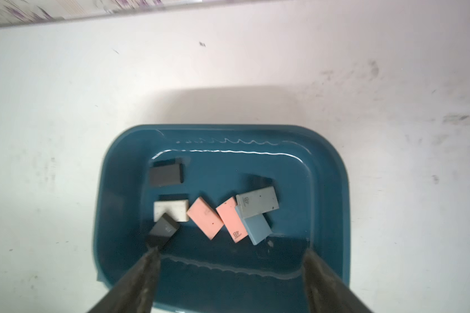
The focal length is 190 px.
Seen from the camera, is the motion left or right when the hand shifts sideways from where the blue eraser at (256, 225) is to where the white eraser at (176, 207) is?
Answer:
left
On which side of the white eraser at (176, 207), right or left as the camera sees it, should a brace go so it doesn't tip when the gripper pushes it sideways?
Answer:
left
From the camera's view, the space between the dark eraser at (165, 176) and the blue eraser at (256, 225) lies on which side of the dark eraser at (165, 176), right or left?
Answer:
right
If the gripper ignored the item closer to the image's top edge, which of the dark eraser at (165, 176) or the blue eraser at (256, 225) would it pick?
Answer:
the blue eraser
